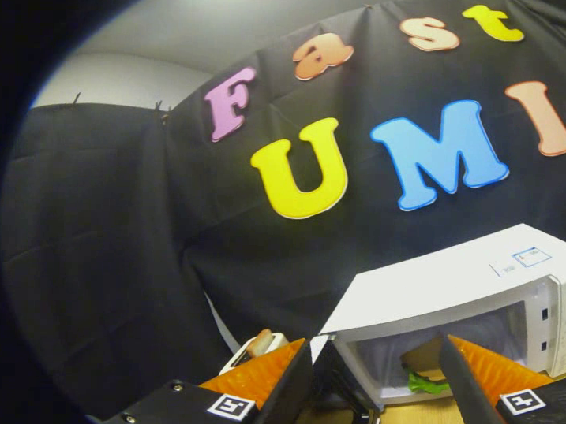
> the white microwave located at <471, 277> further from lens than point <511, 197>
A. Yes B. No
B. No
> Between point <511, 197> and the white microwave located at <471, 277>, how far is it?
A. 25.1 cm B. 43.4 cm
B. 43.4 cm
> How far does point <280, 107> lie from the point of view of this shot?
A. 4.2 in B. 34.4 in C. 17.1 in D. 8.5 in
B. 34.4 in
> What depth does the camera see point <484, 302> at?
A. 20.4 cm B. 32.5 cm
A. 20.4 cm
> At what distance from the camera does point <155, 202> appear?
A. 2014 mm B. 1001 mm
B. 1001 mm
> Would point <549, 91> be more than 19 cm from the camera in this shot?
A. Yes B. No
A. Yes
